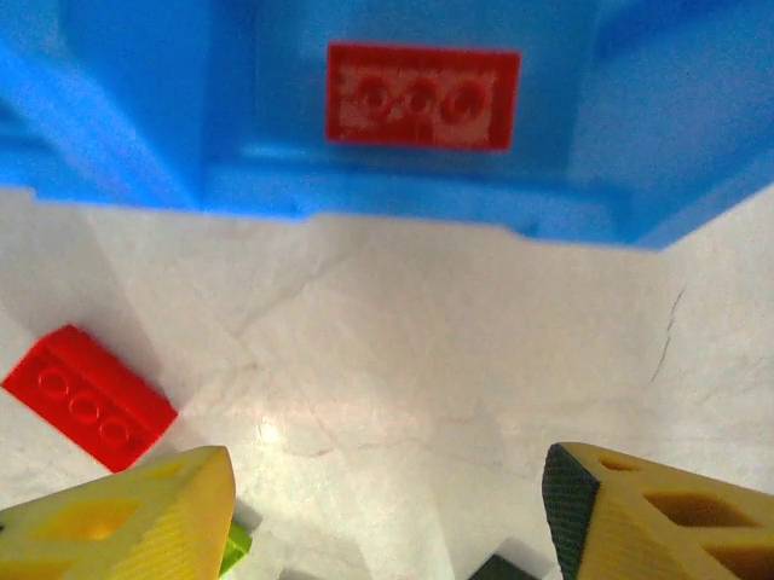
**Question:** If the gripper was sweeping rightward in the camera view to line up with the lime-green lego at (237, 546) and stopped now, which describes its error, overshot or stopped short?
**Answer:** Overshot

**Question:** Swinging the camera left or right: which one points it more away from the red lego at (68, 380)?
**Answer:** Right

